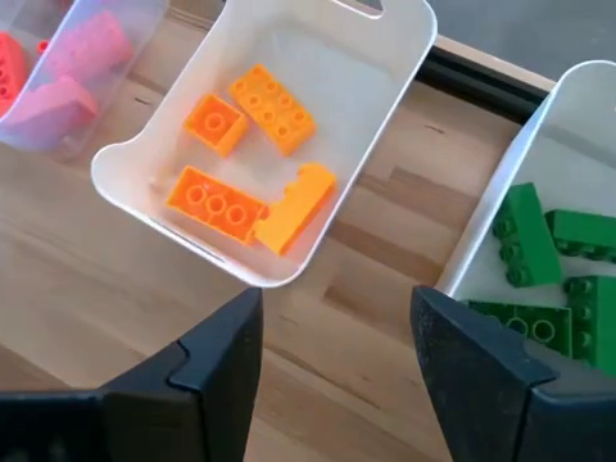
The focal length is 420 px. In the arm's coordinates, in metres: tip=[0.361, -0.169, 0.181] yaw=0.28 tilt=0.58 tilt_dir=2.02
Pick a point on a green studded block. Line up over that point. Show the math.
Green studded block: pixel (597, 293)
Where the gripper would land: (346, 314)
Gap right in the picture ≈ 0.153 m
Gap up in the picture ≈ 0.012 m
Picture right, in the arm's axes = (cos(yaw), sin(yaw)) = (cos(0.28), sin(0.28)) = (0.961, 0.276)
Picture up, in the arm's axes = (-sin(yaw), cos(yaw)) = (-0.276, 0.961)
Move = gap right × picture right + gap up × picture up = 0.153 × (0.961, 0.276) + 0.012 × (-0.276, 0.961) = (0.144, 0.054) m
New position = tip + move = (0.361, -0.169) + (0.144, 0.054) = (0.505, -0.115) m
Distance to move = √(0.144² + 0.054²) = 0.154 m
Lined up before the move (within 0.02 m)? 0.154 ≥ 0.02, so no
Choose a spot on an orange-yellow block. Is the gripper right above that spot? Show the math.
Orange-yellow block: pixel (261, 95)
Where the gripper would land: (346, 314)
Gap right in the picture ≈ -0.059 m
Gap up in the picture ≈ 0.155 m
Picture right, in the arm's axes = (cos(yaw), sin(yaw)) = (cos(0.28), sin(0.28)) = (0.961, 0.276)
Picture up, in the arm's axes = (-sin(yaw), cos(yaw)) = (-0.276, 0.961)
Move = gap right × picture right + gap up × picture up = -0.059 × (0.961, 0.276) + 0.155 × (-0.276, 0.961) = (-0.099, 0.133) m
New position = tip + move = (0.361, -0.169) + (-0.099, 0.133) = (0.262, -0.036) m
Distance to move = √((-0.099)² + 0.133²) = 0.166 m
Lined up (within 0.02 m)? 0.166 ≥ 0.02, so no
